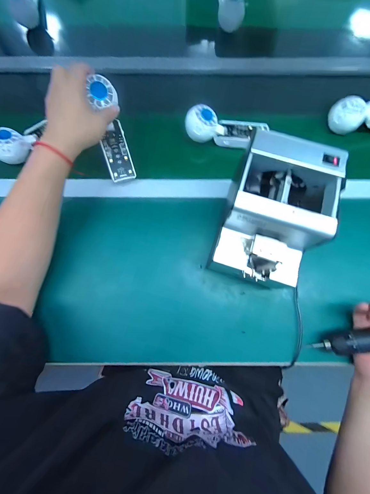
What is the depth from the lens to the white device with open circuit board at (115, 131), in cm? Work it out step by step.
Edges: (97, 74), (125, 181)
Real span across the line of sight ≈ 20.1 cm
Span in the image = √((125 - 97)² + (181 - 74)²) = 111 px
Focal length ≈ 210 px
Distance = focal length · real span / span in the image = 210 · 20.1 / 111 = 38.0 cm
